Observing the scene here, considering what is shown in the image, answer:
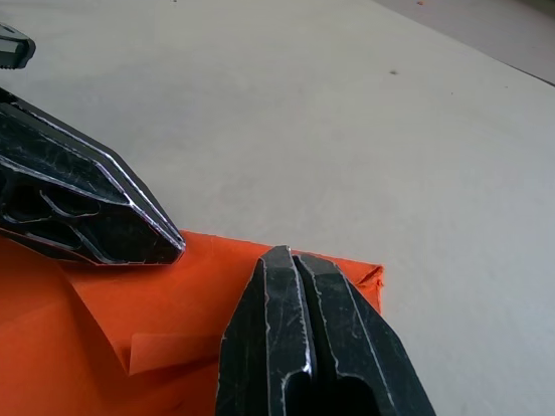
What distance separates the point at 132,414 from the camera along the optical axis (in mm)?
81

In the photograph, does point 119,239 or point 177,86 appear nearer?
point 119,239

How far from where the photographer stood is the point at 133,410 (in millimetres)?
81

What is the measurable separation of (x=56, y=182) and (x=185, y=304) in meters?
0.04

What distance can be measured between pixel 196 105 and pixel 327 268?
0.331ft

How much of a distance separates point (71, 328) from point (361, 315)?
0.07 metres

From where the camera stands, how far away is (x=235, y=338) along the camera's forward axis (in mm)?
67

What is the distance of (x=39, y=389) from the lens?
0.08 m

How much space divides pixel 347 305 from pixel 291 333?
0.01 m

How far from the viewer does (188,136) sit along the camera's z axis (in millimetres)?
144

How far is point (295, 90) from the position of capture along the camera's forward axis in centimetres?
17.1

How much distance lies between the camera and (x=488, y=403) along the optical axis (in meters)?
0.09

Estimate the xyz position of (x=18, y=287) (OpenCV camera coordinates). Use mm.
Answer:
(-65, 20, 96)

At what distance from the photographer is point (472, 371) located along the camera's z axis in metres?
0.09

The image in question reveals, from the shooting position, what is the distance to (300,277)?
8.0 centimetres

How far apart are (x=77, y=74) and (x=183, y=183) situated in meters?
0.08

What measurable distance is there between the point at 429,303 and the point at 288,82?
0.367 feet

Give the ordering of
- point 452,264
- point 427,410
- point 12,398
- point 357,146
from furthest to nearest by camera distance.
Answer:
point 357,146, point 452,264, point 12,398, point 427,410

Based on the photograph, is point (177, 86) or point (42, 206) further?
point (177, 86)

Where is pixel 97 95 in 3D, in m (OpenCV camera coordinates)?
(-0.071, -0.044, 0.153)

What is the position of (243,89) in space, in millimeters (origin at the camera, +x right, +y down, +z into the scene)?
(-14, -50, 167)

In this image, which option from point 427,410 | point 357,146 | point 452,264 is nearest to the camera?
point 427,410

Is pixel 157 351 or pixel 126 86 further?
pixel 126 86
